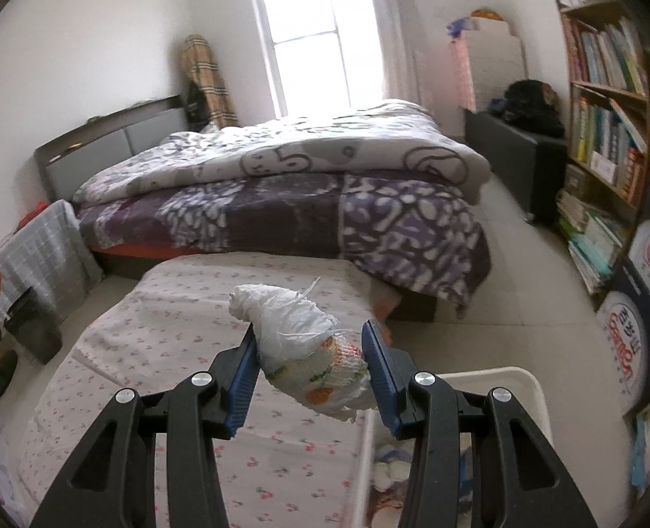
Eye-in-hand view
- how far apart pixel x=372, y=350 and pixel x=465, y=78
A: 214.4 centimetres
B: 352.2 centimetres
C: 578.4 centimetres
- A
- Work out how far pixel x=321, y=485 is from the camera's viewpoint.
A: 42.8 centimetres
B: 93.4 centimetres
C: 203.5 centimetres
D: 19.6 centimetres
- D
- So how far is pixel x=150, y=89 from pixel x=237, y=71?
A: 92.2 centimetres
B: 45.0 centimetres
C: 64.4 centimetres
- A
- Distance of pixel x=321, y=485 relative to pixel x=88, y=263?
A: 283.3 centimetres
B: 539.4 centimetres
C: 78.1 centimetres
D: 148.8 centimetres
- D
- What depth does the camera see pixel x=465, y=78 at?
A: 139.4 centimetres
B: 79.8 centimetres
- A
- distance from camera to pixel x=88, y=263?
A: 99.6 centimetres
B: 174.0 centimetres
- A
